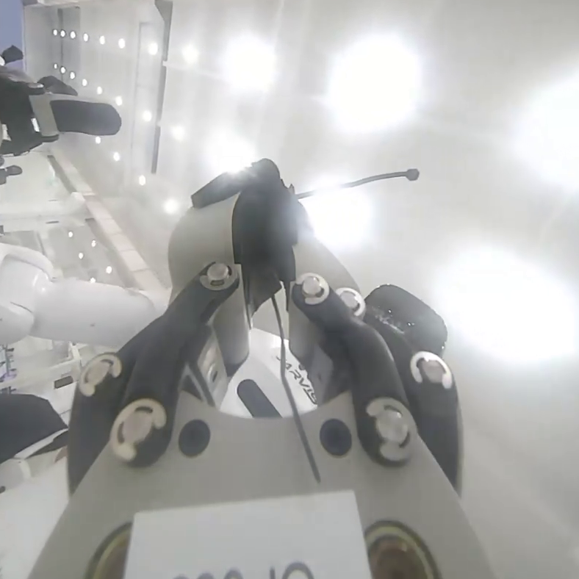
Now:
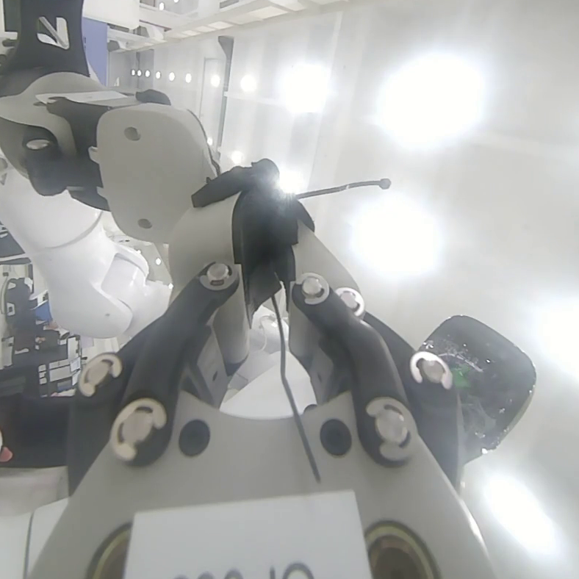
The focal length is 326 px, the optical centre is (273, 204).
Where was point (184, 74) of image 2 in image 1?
[117, 38]
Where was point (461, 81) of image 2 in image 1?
[397, 64]
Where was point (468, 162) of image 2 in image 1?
[401, 143]
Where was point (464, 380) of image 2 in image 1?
hidden
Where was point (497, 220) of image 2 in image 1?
[424, 196]
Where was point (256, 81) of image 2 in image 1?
[198, 51]
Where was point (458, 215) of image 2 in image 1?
[392, 193]
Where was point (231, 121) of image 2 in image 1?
[171, 94]
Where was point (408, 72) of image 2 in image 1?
[350, 53]
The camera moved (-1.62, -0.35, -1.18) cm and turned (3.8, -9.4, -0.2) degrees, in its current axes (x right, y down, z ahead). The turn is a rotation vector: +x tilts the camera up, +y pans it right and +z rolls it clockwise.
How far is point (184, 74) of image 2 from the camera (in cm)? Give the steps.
In image 1: (117, 38)
Lens distortion: small
Without the rotation = (117, 38) rotated by (-3.8, 9.4, 0.2) degrees = (182, 73)
Parallax in x = 182 - 184 = -2 px, too small to triangulate
Depth ≈ 707.3 cm
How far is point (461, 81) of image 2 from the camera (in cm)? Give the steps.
In image 1: (397, 64)
Lens distortion: small
Without the rotation = (397, 64) rotated by (-3.8, 9.4, 0.2) degrees = (459, 80)
Parallax in x = 459 - 461 = -2 px, too small to triangulate
Depth ≈ 396.6 cm
